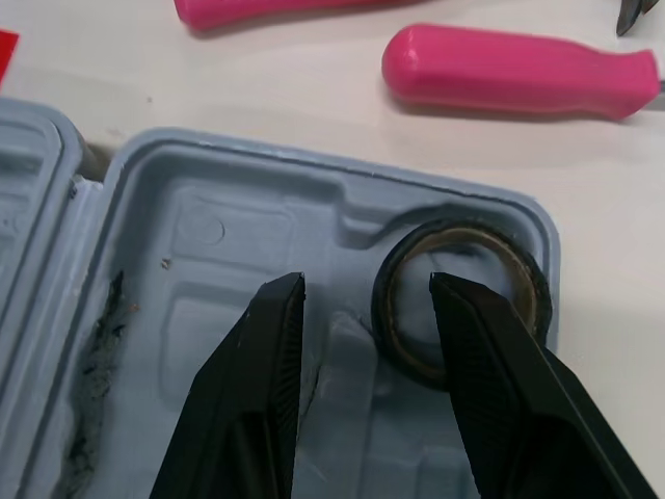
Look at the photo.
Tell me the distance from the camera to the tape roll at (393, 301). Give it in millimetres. 108
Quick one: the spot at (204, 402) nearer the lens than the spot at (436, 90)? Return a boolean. true
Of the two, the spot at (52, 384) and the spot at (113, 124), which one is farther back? spot at (113, 124)
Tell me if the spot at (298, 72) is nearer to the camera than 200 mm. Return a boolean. true
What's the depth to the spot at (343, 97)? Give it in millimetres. 138
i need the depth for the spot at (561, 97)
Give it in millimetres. 128
